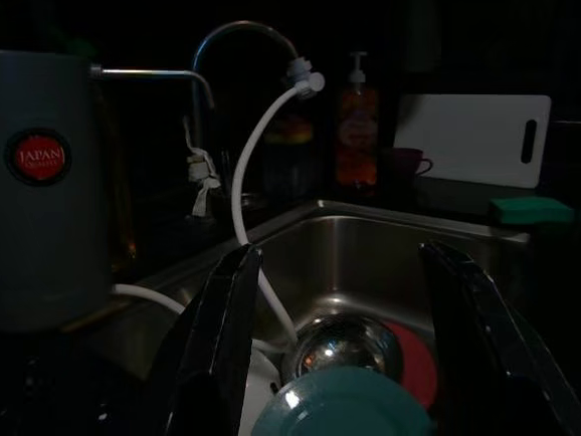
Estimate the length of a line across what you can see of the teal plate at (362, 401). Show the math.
Actual size ≈ 15.1 cm
Edges: (270, 401), (415, 401)
Apparent size = 415 - 270 = 145 px
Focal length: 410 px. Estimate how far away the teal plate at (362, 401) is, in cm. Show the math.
Depth = focal length × actual size / apparent size = 410 × 15.1 / 145 = 42.7 cm
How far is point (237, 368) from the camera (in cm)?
7.6
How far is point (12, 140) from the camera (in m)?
0.32
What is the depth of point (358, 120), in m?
0.78
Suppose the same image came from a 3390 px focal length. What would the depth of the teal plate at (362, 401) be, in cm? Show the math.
Depth = focal length × actual size / apparent size = 3390 × 15.1 / 145 = 353.0 cm
